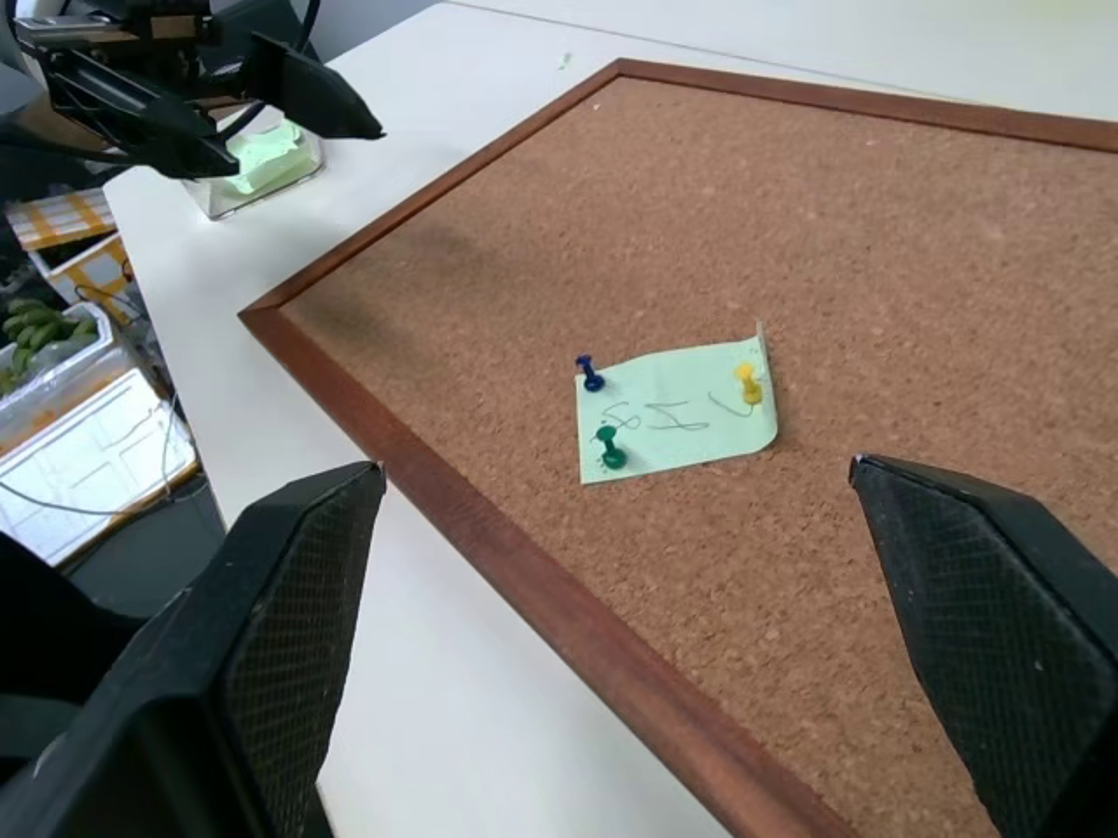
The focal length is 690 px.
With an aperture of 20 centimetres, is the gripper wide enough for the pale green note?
yes
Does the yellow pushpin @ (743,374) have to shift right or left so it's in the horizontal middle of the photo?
left
